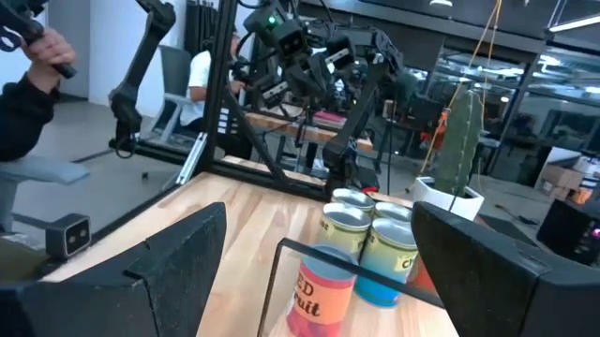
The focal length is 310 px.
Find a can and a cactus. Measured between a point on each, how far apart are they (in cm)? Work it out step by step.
Can: at (320, 302), depth ≈ 30.1 cm
Cactus: at (465, 115), depth ≈ 60.4 cm
Difference across the image ≈ 39.2 cm
Depth difference = 60.4 - 30.1 = 30.3 cm
Distance = √(difference across the image² + depth difference²) = √(39.2² + 30.3²) = 49.5 cm
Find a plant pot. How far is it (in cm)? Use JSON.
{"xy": [467, 204], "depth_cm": 62.0}
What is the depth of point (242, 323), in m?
0.371
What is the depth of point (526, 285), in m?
0.061
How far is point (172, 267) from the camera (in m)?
0.069
